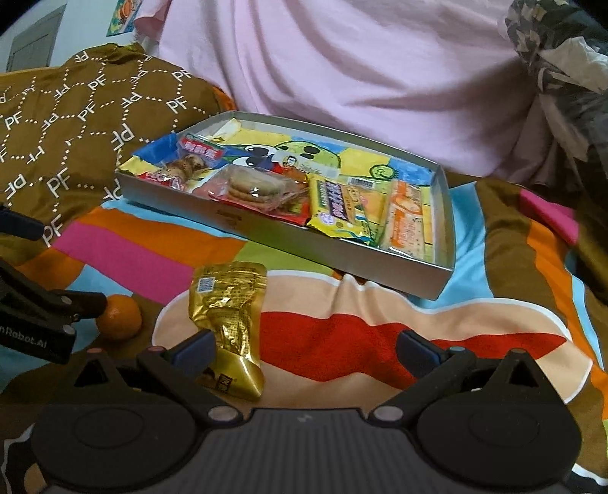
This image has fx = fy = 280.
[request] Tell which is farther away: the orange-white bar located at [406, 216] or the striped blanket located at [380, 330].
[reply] The orange-white bar, it's more distant.
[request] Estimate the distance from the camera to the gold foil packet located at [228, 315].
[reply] The gold foil packet located at [228, 315] sits about 18.9 centimeters away.
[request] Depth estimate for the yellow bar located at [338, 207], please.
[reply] It's roughly 22.4 centimeters from the lens.
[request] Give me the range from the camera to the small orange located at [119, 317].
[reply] Roughly 16.5 centimeters.
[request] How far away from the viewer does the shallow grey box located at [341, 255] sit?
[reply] 21.2 centimeters.
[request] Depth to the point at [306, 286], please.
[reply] Maybe 21.6 centimeters.
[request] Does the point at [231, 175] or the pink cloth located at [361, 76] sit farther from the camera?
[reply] The pink cloth located at [361, 76] is deeper.
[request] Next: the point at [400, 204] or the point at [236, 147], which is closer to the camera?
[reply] The point at [400, 204], I think.
